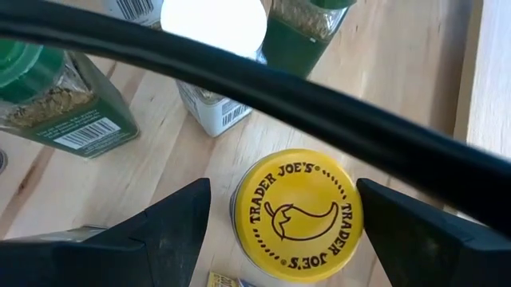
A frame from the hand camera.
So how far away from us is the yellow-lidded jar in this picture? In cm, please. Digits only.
9.4

